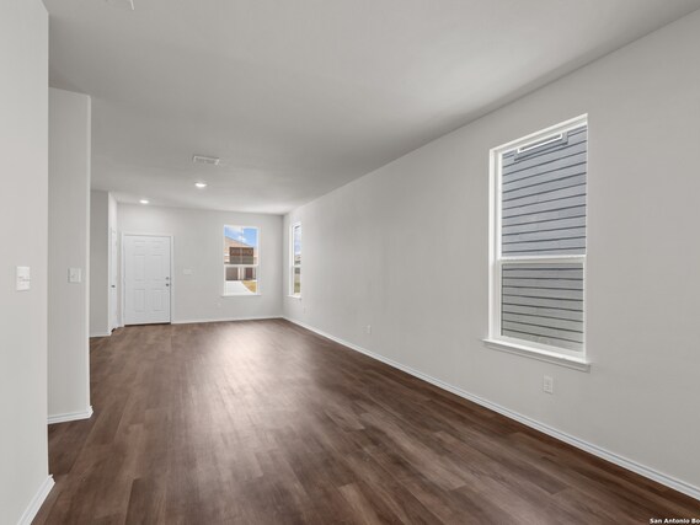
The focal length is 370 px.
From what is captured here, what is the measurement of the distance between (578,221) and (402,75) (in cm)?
166

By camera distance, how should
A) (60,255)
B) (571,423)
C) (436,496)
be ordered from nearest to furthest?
1. (436,496)
2. (571,423)
3. (60,255)

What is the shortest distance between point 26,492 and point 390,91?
3.29 metres

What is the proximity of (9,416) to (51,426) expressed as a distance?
1.73 meters

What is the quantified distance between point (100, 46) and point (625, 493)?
410cm

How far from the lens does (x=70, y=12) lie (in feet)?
6.92

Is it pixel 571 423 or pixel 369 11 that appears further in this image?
pixel 571 423

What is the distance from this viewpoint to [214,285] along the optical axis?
8.69 m

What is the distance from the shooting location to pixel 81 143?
304 cm

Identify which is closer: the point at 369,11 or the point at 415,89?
the point at 369,11

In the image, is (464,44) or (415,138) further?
(415,138)

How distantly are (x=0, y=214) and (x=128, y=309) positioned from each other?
23.9ft

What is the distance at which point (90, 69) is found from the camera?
269cm

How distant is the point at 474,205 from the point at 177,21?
2.65 meters

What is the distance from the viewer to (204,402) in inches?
136

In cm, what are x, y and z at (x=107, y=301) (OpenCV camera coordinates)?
(-430, 70, 672)

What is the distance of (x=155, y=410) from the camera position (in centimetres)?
329

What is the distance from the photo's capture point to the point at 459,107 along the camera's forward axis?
3.18m

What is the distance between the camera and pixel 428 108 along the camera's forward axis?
322 centimetres

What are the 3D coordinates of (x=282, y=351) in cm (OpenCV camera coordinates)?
(-101, 133, 558)

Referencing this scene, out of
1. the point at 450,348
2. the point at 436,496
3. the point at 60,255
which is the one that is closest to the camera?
the point at 436,496

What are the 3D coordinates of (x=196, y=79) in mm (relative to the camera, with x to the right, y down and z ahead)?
(-1136, -1360, 2776)

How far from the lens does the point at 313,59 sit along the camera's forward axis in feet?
8.19
